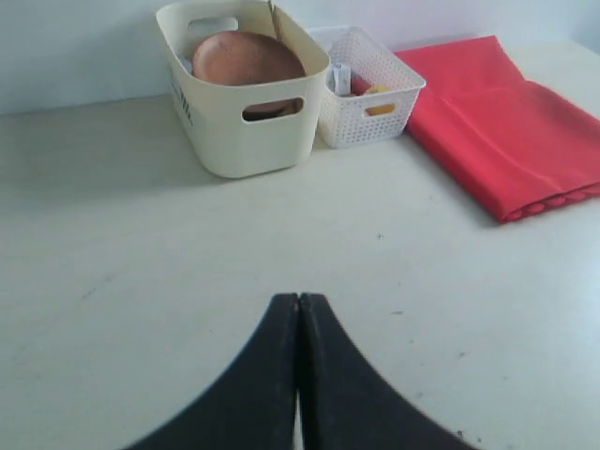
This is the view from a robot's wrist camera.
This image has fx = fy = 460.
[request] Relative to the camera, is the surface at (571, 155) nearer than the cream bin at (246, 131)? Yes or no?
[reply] no
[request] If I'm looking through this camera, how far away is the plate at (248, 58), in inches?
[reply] roughly 24.8 inches
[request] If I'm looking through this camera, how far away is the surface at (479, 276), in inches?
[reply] roughly 20.0 inches
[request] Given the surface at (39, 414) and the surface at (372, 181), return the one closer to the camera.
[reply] the surface at (39, 414)
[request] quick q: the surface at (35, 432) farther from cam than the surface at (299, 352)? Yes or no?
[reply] yes
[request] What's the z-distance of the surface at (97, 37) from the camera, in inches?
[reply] roughly 24.8 inches
